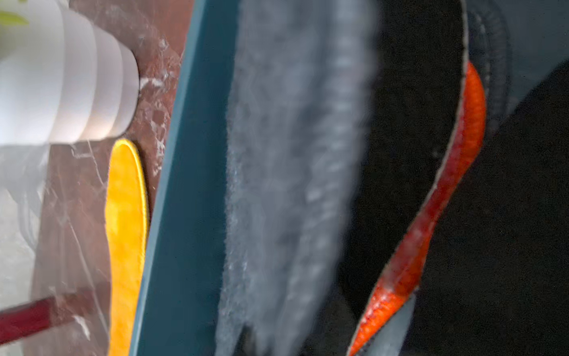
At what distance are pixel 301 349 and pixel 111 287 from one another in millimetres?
296

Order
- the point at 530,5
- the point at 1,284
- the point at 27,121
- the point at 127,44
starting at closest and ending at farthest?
the point at 530,5 < the point at 27,121 < the point at 127,44 < the point at 1,284

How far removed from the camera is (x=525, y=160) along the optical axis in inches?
3.14

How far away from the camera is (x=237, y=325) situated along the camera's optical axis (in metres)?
0.080

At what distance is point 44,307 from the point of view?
402mm

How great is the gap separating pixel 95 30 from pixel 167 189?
0.679 feet

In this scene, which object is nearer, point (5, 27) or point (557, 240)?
point (557, 240)

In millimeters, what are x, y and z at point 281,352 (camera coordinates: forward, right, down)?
(69, -1, 41)

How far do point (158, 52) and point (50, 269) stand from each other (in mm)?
383

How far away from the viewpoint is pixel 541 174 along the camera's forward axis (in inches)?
3.09

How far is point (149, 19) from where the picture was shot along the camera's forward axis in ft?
0.817

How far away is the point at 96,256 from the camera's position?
0.308 metres

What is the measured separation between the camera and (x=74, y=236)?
346 mm

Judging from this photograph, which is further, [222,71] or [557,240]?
[222,71]

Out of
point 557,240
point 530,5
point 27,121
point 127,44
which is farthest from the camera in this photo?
point 127,44

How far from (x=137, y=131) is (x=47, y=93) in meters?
0.077

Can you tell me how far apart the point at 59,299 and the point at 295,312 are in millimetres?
467

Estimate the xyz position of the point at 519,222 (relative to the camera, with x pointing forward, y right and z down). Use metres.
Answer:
(0.080, 0.064, 0.012)

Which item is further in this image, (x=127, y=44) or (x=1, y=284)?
(x=1, y=284)

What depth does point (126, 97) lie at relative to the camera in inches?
9.72

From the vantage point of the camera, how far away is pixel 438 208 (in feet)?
0.299

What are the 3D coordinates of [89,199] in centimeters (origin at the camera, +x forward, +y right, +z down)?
(32.1, -24.3, 2.5)

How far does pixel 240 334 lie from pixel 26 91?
0.223 meters
